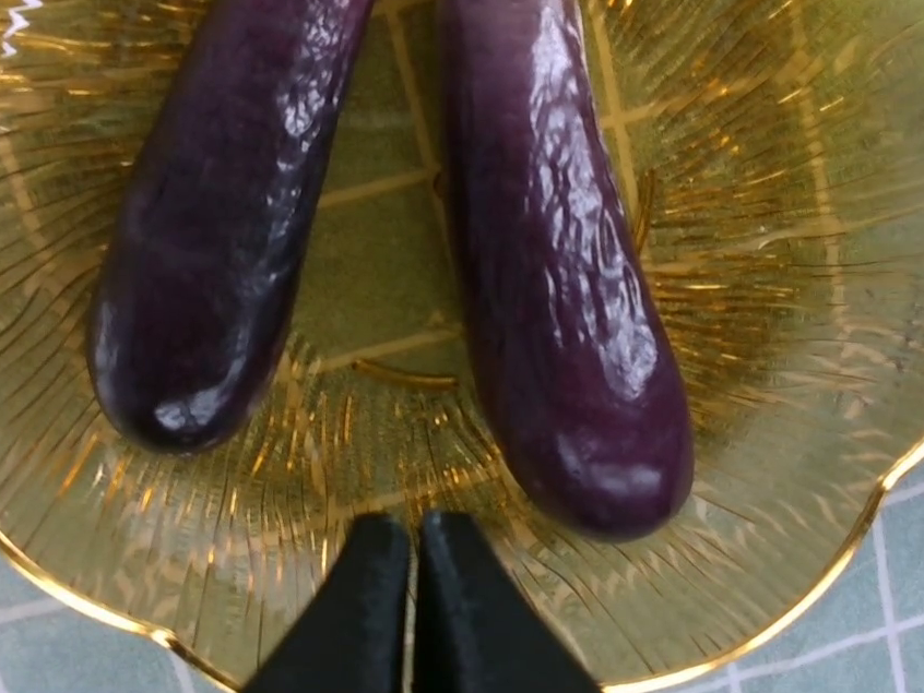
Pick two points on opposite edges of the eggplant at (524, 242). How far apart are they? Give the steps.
Actual size ≈ 3.7 cm
Endpoints: (455, 262), (624, 215)
Apparent size = √((624 − 455)² + (262 − 215)²) = 175 px
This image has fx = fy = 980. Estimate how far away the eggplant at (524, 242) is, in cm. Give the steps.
Distance = focal length × actual size / apparent size = 980 × 3.7 / 175 = 20.7 cm
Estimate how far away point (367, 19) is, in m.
0.214
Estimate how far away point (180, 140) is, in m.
0.202
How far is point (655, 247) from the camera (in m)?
0.249
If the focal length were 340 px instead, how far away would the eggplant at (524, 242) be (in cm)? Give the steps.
Distance = focal length × actual size / apparent size = 340 × 3.7 / 175 = 7.2 cm
